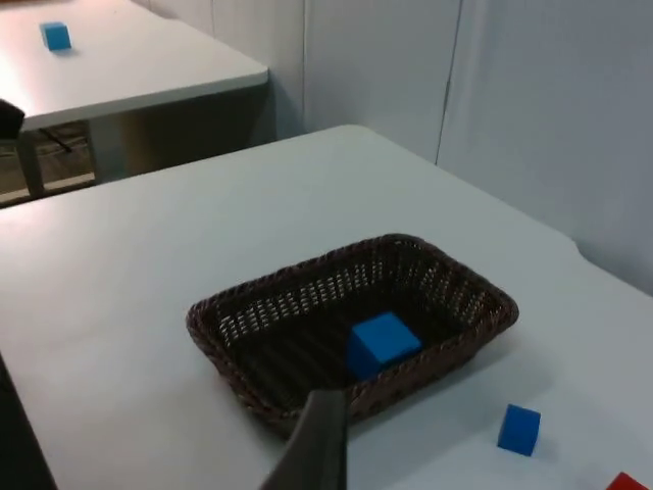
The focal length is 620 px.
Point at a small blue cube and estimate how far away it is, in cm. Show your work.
Location: (56, 37)
Edges: (43, 40), (68, 34)
Size in the image = √((68 − 43)² + (40 − 34)²) = 26 px
Actual size ≈ 5.5 cm
Distance from the camera = focal length × actual size / size in the image = 620 × 5.5 / 26 = 131.2 cm
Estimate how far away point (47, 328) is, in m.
0.66
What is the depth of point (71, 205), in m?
0.87
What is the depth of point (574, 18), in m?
0.75
